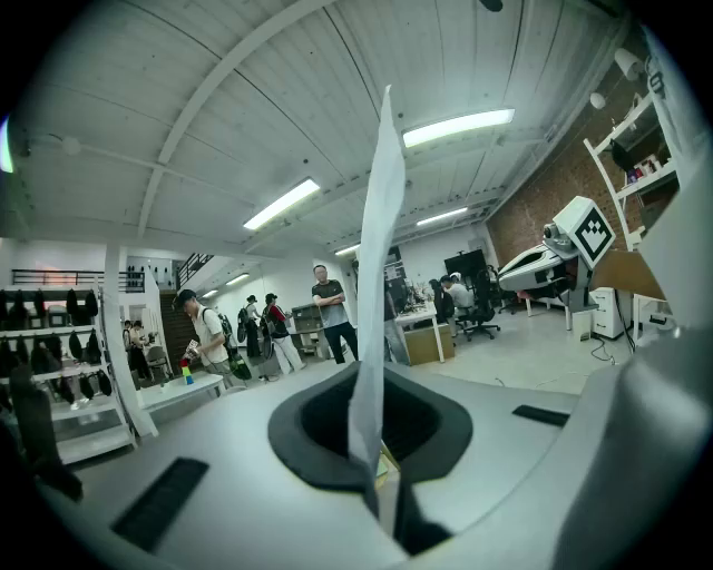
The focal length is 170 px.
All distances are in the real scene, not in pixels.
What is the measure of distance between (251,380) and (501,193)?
270.66 inches

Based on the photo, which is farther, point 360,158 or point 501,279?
point 360,158

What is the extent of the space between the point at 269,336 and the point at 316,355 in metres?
1.192

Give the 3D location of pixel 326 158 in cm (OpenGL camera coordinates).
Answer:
(-37.2, 146.2, -171.5)

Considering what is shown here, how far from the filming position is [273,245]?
3761 mm

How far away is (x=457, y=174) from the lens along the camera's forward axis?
2447 mm

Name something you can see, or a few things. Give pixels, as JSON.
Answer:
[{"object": "sheet", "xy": [379, 278]}]

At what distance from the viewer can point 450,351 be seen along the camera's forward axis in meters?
2.200

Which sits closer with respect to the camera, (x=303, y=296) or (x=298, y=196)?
(x=298, y=196)

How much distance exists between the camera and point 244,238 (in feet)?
9.792

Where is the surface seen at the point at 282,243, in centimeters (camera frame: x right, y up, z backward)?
(-181.9, 92.4, -377.5)

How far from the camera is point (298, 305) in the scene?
4.019 metres

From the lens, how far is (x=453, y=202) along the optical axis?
11.484ft

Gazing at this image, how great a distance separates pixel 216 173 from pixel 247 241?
1.886m

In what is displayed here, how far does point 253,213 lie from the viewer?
2323mm

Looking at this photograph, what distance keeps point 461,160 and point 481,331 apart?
303.4 cm

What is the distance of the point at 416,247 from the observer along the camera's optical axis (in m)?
5.256
